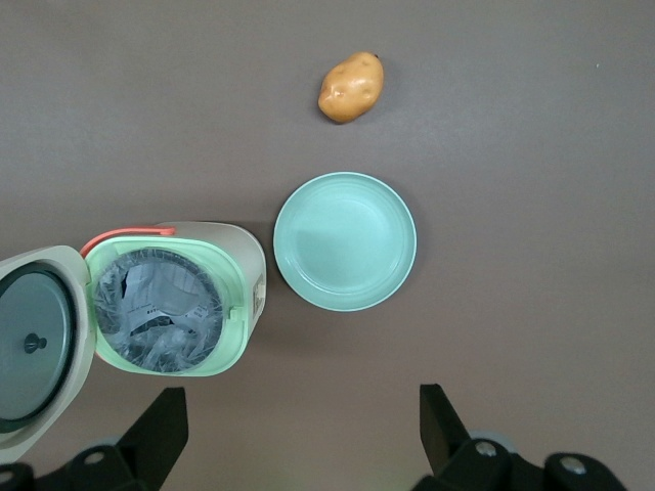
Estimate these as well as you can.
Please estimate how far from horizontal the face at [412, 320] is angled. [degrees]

0

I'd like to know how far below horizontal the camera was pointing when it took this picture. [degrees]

78

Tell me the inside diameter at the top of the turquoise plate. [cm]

18.7

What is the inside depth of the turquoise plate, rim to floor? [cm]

1.6

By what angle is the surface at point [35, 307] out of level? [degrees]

87

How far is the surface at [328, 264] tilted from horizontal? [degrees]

3

